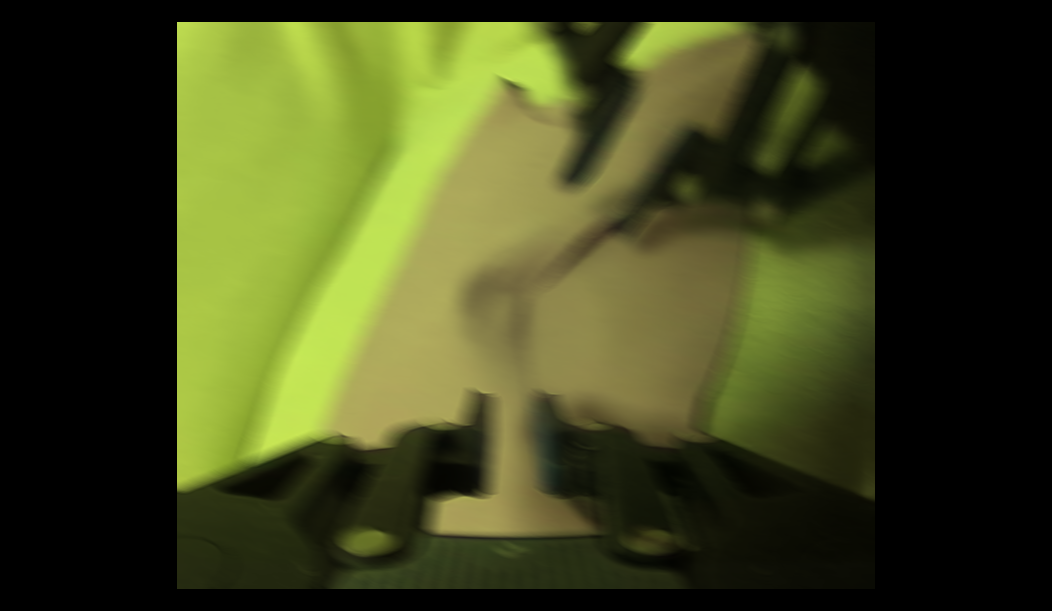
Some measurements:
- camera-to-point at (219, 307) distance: 56.3 centimeters
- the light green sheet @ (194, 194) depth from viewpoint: 53.0 centimeters
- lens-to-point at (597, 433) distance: 10.5 centimeters
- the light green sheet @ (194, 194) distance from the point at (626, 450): 65.9 centimeters
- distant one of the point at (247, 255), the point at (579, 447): the point at (247, 255)
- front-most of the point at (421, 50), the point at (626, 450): the point at (626, 450)
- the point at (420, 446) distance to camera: 9.3 centimeters
